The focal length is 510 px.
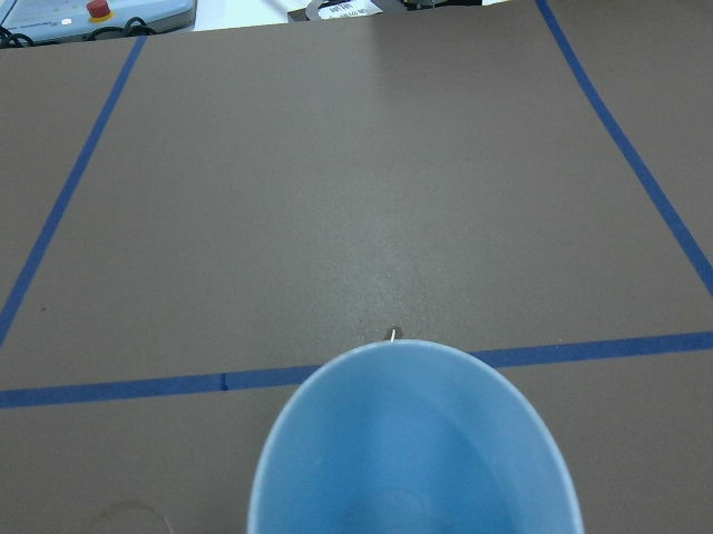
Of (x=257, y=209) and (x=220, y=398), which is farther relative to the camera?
(x=257, y=209)

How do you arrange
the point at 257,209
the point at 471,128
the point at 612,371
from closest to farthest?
1. the point at 612,371
2. the point at 257,209
3. the point at 471,128

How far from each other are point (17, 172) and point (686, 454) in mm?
457

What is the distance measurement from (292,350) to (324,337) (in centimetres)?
1.8

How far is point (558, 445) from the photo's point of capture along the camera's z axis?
0.231m

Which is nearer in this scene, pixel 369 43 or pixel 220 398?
pixel 220 398

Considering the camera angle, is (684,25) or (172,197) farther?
(684,25)

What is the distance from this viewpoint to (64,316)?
295 mm

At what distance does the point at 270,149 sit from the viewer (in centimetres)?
38.3

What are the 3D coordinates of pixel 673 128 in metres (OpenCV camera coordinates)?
(0.228, -0.099, 0.369)

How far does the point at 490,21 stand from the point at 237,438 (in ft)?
1.436

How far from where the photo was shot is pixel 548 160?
355 millimetres

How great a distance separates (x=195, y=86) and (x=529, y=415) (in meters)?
0.409

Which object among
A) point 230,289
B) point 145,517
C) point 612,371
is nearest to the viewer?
point 145,517

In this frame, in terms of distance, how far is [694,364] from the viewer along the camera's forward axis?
0.824 ft

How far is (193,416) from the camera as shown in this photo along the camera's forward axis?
251mm

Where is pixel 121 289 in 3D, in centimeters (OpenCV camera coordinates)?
(-13.9, 1.5, 30.5)

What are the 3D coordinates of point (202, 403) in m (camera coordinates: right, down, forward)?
(-0.077, 0.069, 0.255)

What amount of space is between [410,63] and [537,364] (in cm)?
29.8

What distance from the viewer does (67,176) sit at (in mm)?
378

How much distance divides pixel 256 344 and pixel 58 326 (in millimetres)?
117

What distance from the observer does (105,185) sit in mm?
369

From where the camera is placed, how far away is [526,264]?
29.8 centimetres
